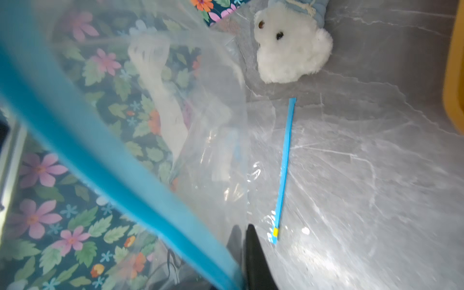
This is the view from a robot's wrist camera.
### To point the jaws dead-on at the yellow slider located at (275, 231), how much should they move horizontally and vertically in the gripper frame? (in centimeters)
right: 6.7 cm, then down: 19.6 cm

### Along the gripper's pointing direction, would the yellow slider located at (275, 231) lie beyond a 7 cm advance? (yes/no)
yes

